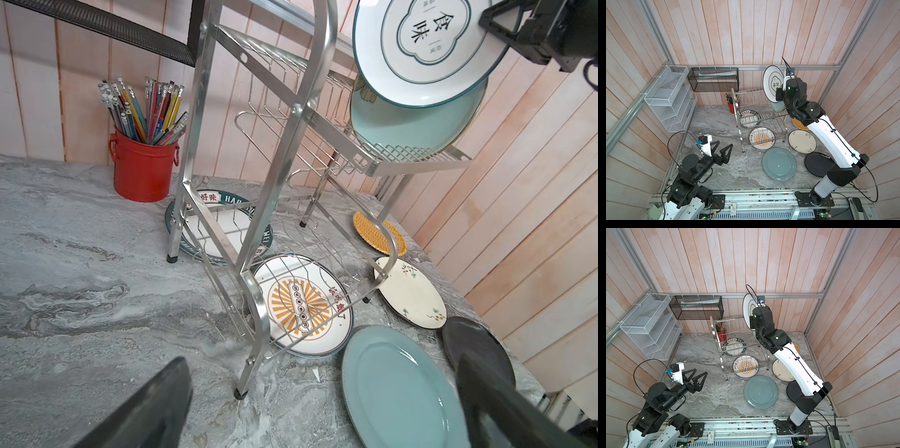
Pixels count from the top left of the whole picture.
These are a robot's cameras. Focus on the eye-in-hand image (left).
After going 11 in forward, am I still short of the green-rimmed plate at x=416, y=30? yes
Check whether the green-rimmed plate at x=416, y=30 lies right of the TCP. yes
